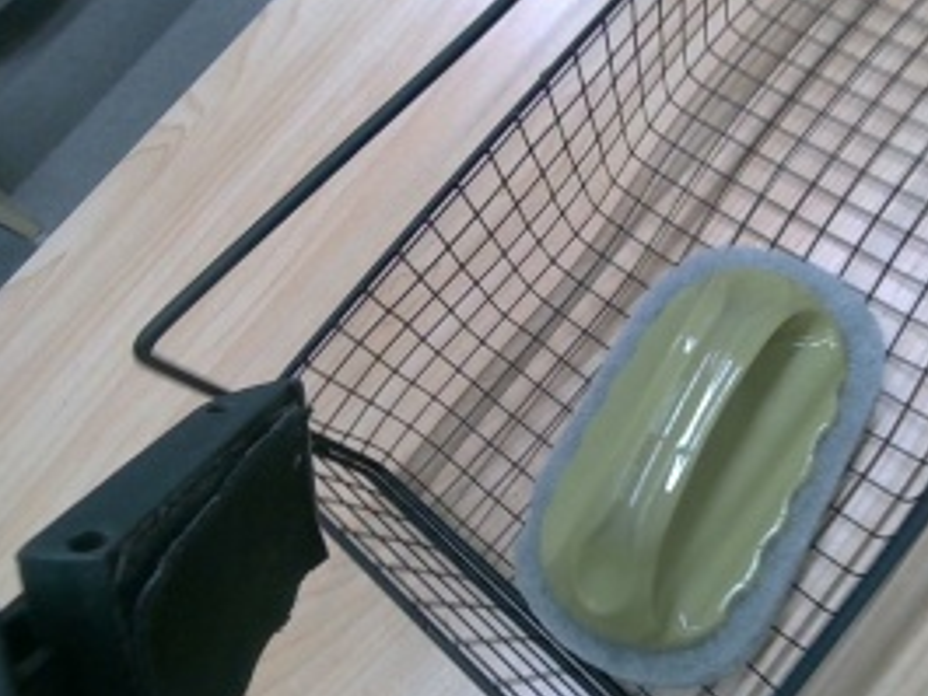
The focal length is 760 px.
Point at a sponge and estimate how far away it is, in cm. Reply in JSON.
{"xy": [695, 470], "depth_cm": 20.2}
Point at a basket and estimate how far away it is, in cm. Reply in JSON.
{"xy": [926, 117], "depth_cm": 26.3}
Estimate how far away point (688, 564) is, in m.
0.203
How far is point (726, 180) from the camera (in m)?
0.275
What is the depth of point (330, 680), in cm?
25.0
